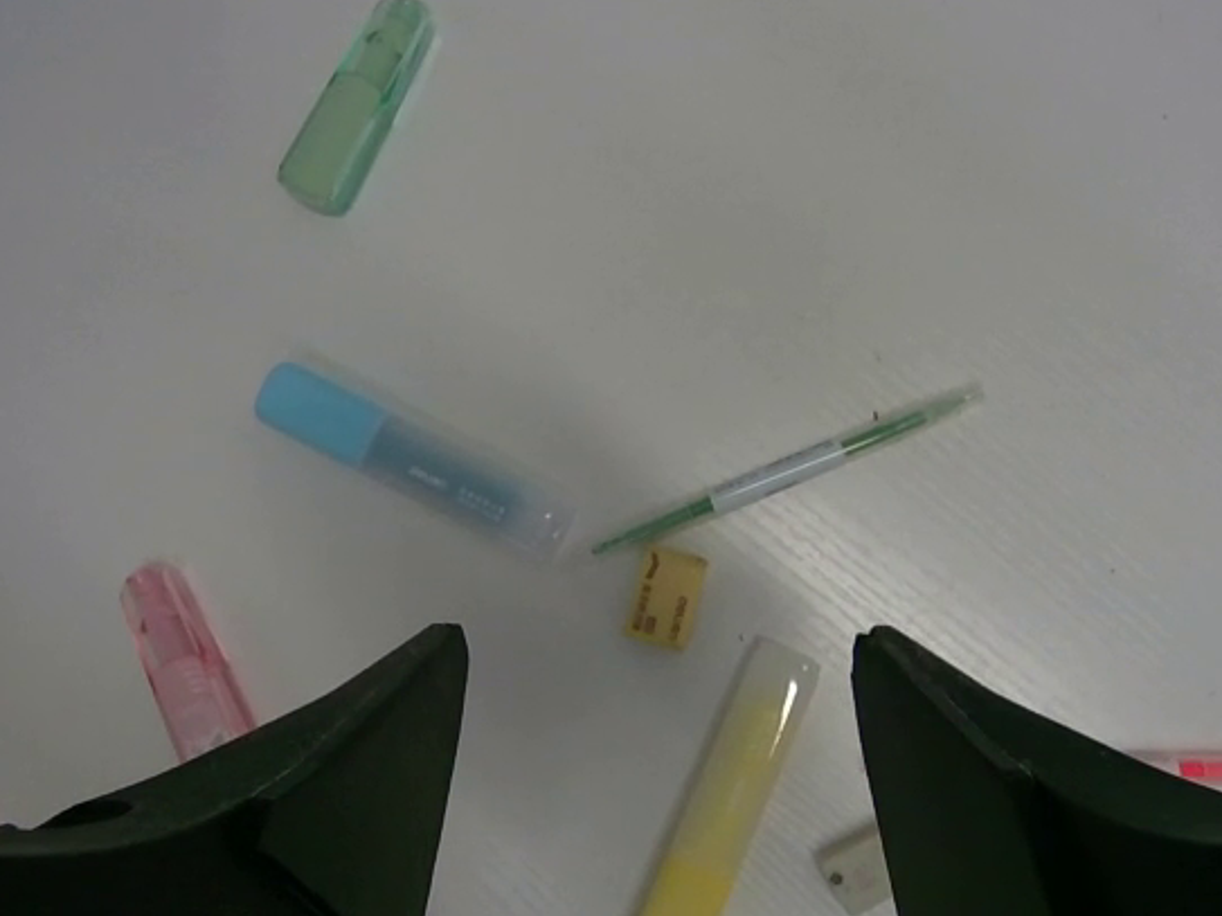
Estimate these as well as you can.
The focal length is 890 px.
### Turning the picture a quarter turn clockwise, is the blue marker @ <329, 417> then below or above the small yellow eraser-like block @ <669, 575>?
above

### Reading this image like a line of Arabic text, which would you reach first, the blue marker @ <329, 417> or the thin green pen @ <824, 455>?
the thin green pen

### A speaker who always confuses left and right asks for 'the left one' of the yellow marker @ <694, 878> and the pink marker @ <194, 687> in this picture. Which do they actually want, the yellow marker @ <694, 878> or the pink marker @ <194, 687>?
the yellow marker

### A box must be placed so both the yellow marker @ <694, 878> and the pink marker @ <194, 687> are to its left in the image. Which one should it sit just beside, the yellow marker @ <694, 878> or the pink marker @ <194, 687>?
the yellow marker

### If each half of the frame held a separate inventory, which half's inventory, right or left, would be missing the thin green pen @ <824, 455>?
left

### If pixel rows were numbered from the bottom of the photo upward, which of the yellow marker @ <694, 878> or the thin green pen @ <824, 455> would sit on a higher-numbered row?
the thin green pen

